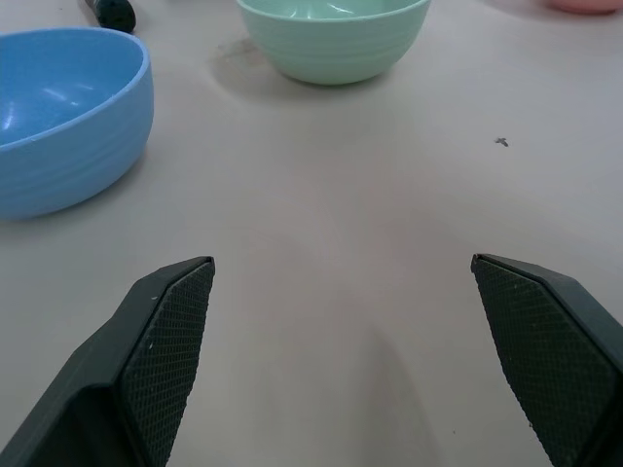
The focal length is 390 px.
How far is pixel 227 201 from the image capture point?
0.658 feet

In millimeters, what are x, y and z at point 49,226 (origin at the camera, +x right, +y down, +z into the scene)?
(-133, -6, 191)

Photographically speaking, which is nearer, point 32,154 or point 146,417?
point 146,417

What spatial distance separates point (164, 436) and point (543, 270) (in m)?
0.080

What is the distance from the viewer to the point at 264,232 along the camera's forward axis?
183 millimetres

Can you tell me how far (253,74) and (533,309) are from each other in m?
0.285

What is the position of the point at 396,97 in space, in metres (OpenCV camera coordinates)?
(0.057, -0.096, 0.263)

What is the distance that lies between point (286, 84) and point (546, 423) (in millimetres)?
272

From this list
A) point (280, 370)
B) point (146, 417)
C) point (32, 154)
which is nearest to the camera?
point (146, 417)

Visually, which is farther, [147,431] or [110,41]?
[110,41]

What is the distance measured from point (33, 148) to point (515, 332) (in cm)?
19.4

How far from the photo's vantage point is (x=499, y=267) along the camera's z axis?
0.091 metres

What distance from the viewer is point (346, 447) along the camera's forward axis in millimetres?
117

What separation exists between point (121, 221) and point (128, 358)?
5.93 inches

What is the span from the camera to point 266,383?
0.419 ft

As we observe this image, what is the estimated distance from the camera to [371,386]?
130 millimetres

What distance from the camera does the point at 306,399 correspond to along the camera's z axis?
12.7cm

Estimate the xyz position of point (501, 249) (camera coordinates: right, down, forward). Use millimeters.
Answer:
(81, 5, 166)

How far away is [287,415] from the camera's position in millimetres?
123

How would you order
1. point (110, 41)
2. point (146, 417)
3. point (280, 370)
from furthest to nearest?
point (110, 41), point (280, 370), point (146, 417)

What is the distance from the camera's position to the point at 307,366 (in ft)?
0.441

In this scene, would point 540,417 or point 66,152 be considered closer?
point 540,417

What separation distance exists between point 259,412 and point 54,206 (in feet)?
0.497
